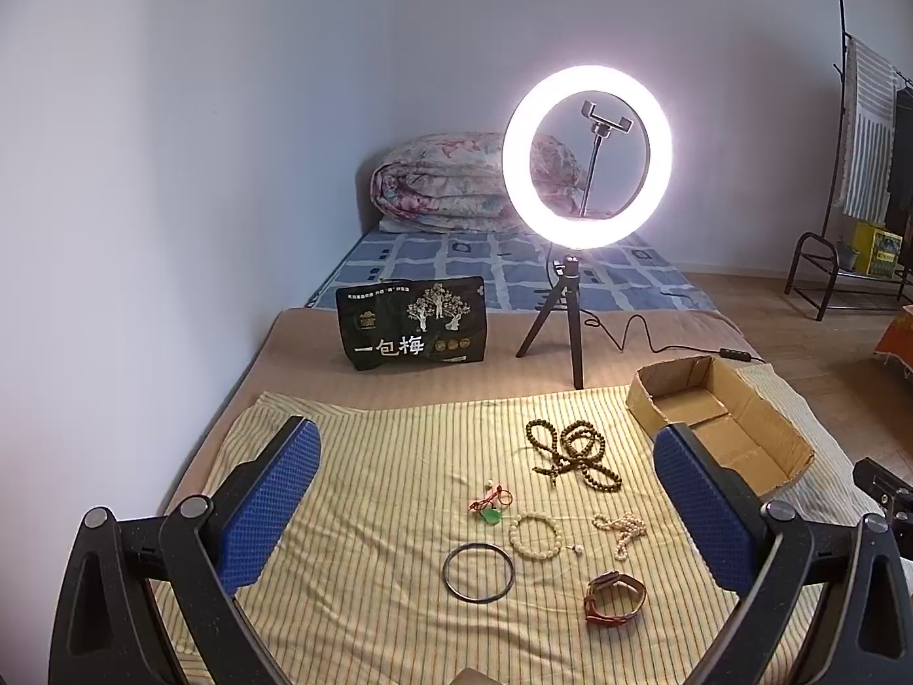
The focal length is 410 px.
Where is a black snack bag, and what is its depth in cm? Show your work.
Pixel: (392, 318)
Endpoints: (340, 327), (485, 316)
Size in pixels = sqrt((485 - 340)**2 + (327 - 316)**2) = 145 px
True size ~ 23.0 cm
Distance from the camera = focal length * true size / size in pixels = 410 * 23.0 / 145 = 65.0 cm
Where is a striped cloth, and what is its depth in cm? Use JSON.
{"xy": [349, 605], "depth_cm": 29.5}
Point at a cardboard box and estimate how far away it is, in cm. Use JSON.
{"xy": [701, 392], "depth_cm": 57.7}
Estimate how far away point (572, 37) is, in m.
1.444
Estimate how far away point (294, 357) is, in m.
0.655
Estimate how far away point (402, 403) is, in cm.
57.3
